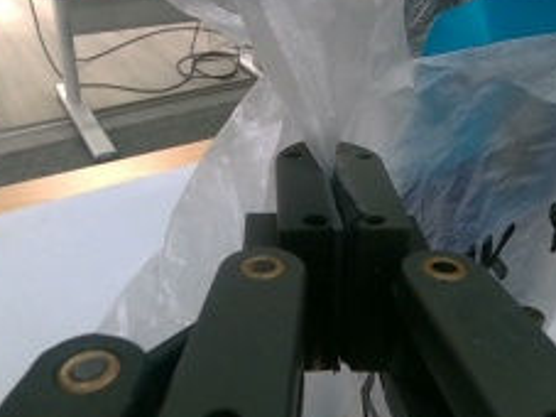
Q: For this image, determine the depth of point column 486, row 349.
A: 2.4 inches
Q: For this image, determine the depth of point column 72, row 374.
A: 2.4 inches
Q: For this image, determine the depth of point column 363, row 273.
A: 3.3 inches
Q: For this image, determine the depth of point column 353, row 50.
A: 4.9 inches
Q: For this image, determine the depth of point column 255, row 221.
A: 3.8 inches
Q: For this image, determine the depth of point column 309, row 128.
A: 4.5 inches
